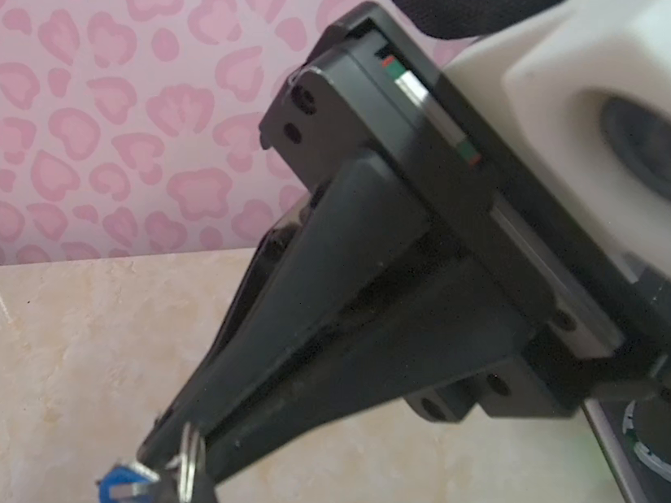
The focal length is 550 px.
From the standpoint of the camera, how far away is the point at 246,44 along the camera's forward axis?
0.611 meters

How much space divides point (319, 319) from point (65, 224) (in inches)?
28.54

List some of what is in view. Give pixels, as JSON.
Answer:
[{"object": "keyring", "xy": [126, 496]}]

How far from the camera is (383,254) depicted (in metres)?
0.124

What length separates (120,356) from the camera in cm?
56.1

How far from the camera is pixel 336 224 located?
0.400 ft

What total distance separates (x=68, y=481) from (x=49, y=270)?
0.321 m

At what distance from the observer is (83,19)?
0.573 metres

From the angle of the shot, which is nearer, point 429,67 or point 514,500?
point 429,67

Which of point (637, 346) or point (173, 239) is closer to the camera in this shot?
point (637, 346)

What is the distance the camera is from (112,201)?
0.716 metres

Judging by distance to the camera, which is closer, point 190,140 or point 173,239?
point 190,140

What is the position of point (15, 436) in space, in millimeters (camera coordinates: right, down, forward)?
(-307, 171, 485)

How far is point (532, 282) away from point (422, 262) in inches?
0.82

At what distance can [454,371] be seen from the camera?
0.407ft

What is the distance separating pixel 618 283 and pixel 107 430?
1.541 feet

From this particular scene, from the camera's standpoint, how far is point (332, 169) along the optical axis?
14.1cm

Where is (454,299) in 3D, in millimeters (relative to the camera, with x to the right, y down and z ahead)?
(22, 9, 124)
